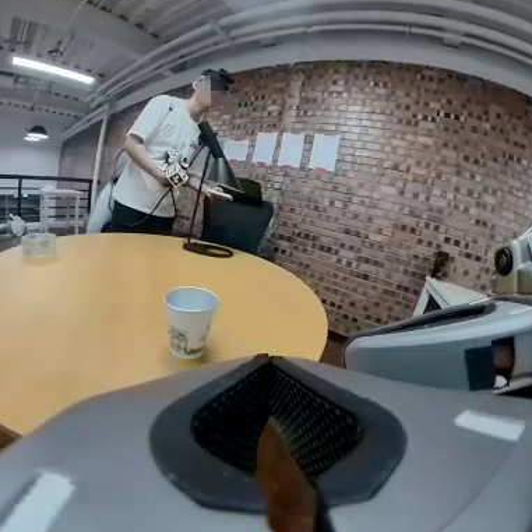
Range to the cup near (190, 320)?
The camera sees the cup near (190, 320) at a depth of 26.5 centimeters.
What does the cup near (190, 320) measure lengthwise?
Physically, the cup near (190, 320) is about 10.6 centimeters in length.
